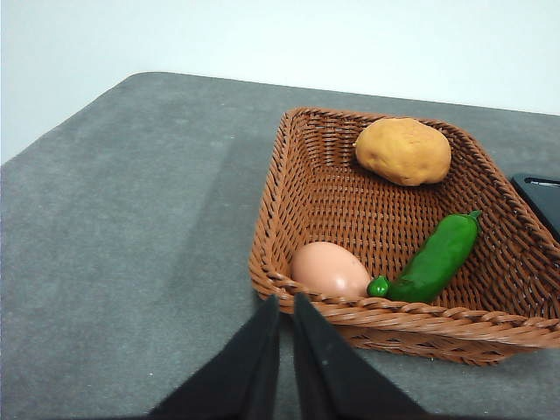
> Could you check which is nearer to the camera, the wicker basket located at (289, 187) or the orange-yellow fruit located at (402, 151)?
For the wicker basket located at (289, 187) versus the orange-yellow fruit located at (402, 151), closer to the camera is the wicker basket.
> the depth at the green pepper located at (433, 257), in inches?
The green pepper located at (433, 257) appears at a camera distance of 10.8 in.
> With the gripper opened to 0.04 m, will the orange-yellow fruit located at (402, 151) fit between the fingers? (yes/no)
No
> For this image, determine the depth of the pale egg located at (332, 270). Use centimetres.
Looking through the camera, the pale egg located at (332, 270) is about 24.0 cm away.
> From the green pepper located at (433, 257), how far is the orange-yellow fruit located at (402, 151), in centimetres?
Measured in 3D, the distance from the green pepper located at (433, 257) to the orange-yellow fruit located at (402, 151) is 13.0 cm.
